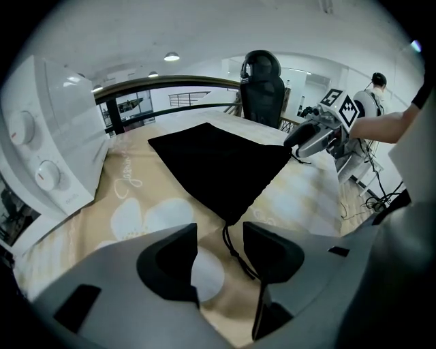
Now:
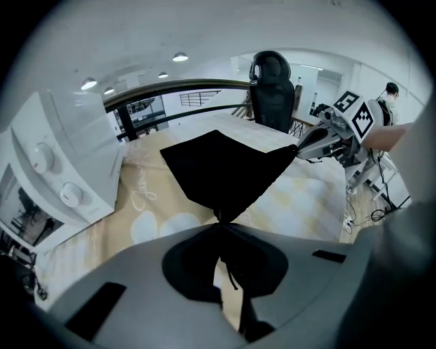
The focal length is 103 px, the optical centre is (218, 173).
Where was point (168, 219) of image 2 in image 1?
[154, 206]
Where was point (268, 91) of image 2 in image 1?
[258, 89]
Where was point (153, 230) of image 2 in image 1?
[137, 218]
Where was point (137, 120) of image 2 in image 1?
[125, 119]
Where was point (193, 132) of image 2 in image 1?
[183, 125]
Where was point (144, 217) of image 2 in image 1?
[126, 206]
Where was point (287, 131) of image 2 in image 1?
[276, 127]
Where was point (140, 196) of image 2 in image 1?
[124, 183]
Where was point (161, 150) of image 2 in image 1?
[149, 140]
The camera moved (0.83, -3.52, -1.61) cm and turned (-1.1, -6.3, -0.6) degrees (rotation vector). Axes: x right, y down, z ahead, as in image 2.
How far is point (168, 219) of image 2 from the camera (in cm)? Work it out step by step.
Match in image 1: (154, 206)
Lens distortion: too large to triangulate
Depth by eye ≈ 15.9 cm
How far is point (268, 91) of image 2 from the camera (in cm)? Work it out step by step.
Match in image 1: (258, 89)
Lens distortion: too large to triangulate
Depth by eye ≈ 42.5 cm
